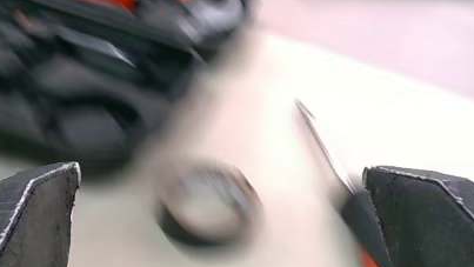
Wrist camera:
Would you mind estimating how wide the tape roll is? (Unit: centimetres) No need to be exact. approx. 5 cm
